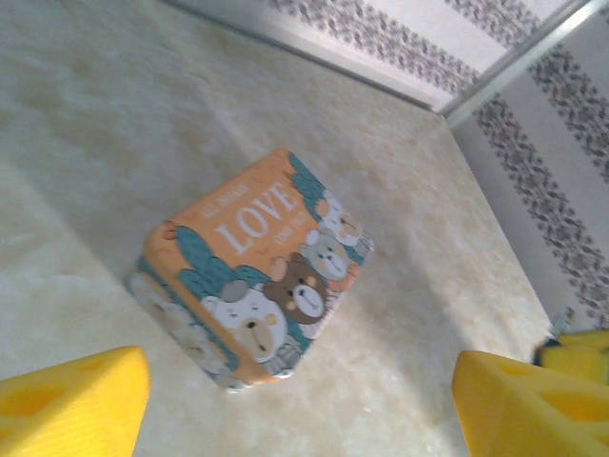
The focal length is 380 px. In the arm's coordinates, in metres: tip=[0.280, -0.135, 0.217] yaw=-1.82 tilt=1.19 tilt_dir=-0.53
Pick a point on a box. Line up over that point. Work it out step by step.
Box: pixel (244, 275)
Going straight down, the gripper lands at: (114, 451)
Offset right in the picture ≈ 0.039 m
Offset up in the picture ≈ 0.102 m
Picture right, in the arm's axes = (cos(yaw), sin(yaw)) = (cos(-1.82), sin(-1.82)) = (-0.247, -0.969)
Picture up, in the arm's axes = (-sin(yaw), cos(yaw)) = (0.969, -0.247)
Move = offset right × picture right + offset up × picture up = 0.039 × (-0.247, -0.969) + 0.102 × (0.969, -0.247) = (0.089, -0.063) m
New position = tip + move = (0.280, -0.135) + (0.089, -0.063) = (0.369, -0.198) m
Length of the move = √(0.089² + (-0.063)²) = 0.109 m
Lined up before the move (within 0.02 m)? 0.109 ≥ 0.02, so no
